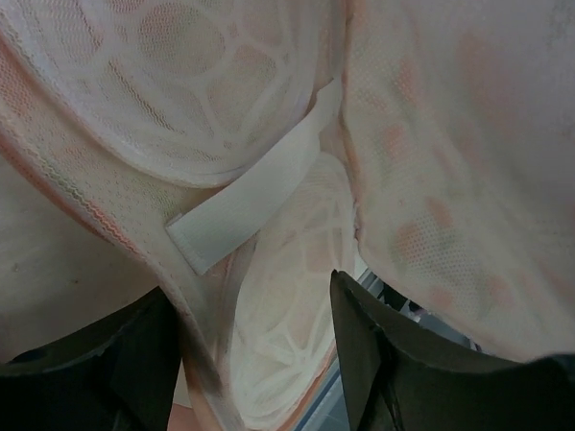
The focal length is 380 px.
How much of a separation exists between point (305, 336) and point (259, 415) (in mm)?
44

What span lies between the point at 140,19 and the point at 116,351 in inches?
3.52

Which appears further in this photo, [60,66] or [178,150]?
[178,150]

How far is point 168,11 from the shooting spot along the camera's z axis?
4.32 inches

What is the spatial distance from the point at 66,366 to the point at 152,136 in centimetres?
7.4

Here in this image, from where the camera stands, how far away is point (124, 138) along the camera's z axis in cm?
11.2

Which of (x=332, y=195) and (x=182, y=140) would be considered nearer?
(x=182, y=140)

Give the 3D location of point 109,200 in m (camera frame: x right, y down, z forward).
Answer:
(-0.053, -0.005, 0.112)

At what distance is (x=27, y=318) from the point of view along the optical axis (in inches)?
4.51

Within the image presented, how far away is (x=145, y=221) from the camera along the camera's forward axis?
0.385ft

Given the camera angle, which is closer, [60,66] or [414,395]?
[414,395]

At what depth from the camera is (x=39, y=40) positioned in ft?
0.309

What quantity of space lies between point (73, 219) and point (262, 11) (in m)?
0.094

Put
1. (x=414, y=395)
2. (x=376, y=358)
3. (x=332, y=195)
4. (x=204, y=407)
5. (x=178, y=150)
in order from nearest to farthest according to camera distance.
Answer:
(x=414, y=395) < (x=376, y=358) < (x=178, y=150) < (x=204, y=407) < (x=332, y=195)

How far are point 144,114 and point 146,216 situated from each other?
3.1cm

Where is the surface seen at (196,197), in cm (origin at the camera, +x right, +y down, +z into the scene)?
(-3.1, -0.6, 12.9)

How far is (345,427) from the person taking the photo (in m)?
0.353

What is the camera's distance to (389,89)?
0.557ft

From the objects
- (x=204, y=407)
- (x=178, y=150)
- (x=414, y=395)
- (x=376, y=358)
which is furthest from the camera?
(x=204, y=407)

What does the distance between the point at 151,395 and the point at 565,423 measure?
0.094 m

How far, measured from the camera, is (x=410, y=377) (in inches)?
2.63

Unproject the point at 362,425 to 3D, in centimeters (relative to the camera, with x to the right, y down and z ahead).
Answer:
(2.1, 5.8, 10.3)

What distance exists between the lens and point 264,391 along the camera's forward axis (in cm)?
17.9
